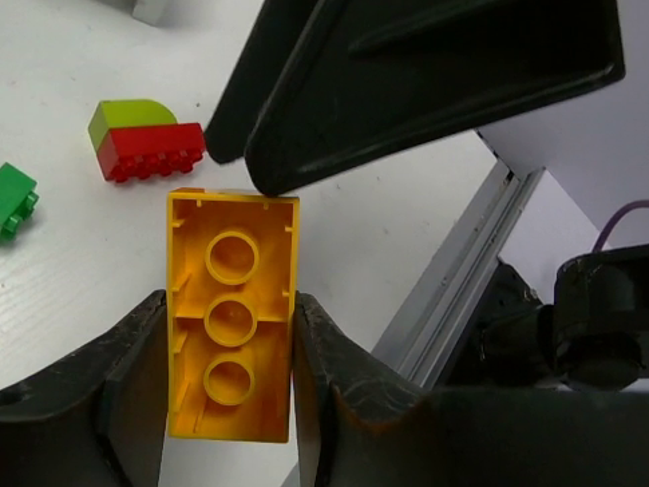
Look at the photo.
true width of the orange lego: 3.0 cm.
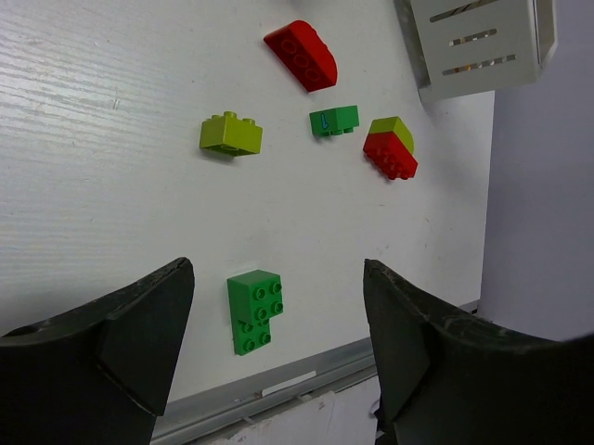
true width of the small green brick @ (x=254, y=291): 4.2 cm.
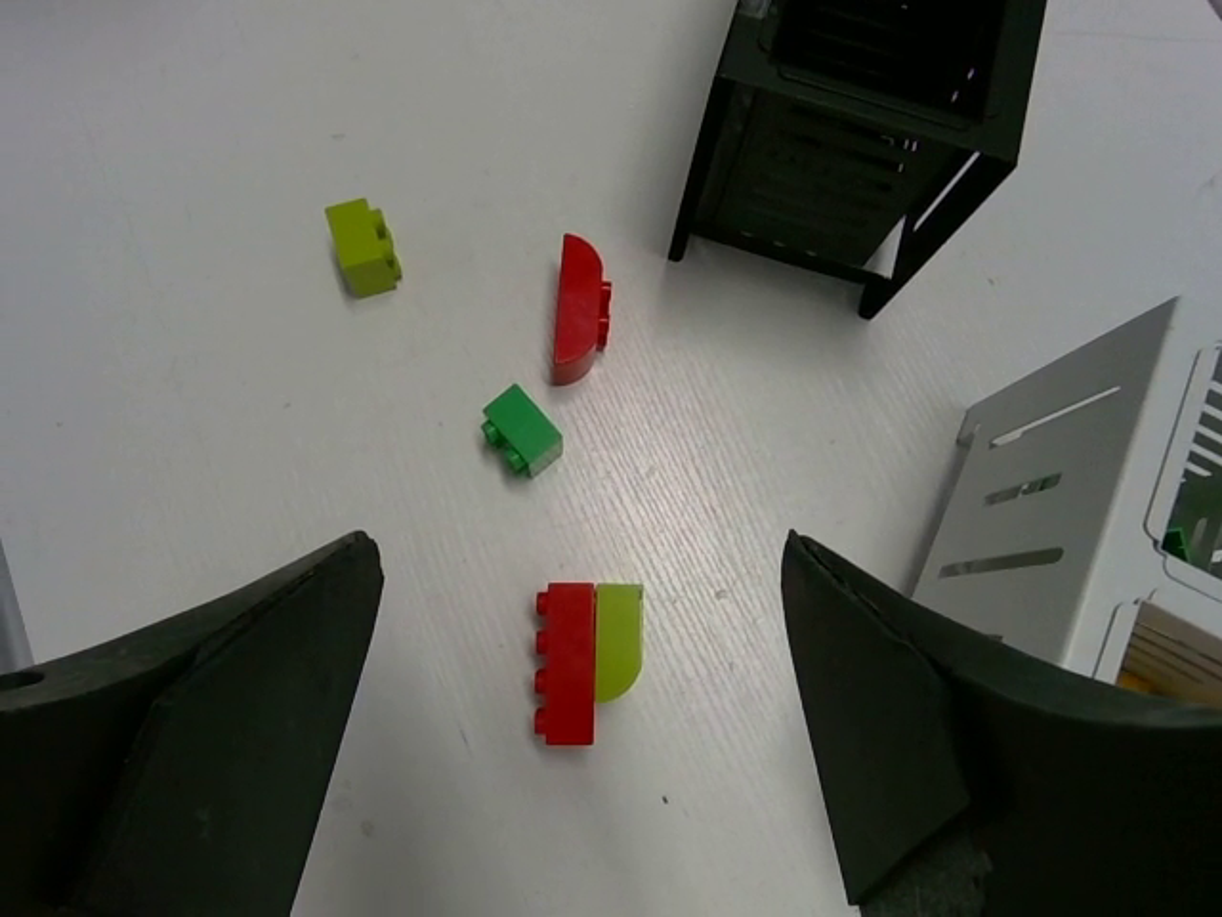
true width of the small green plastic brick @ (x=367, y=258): 2.5 cm.
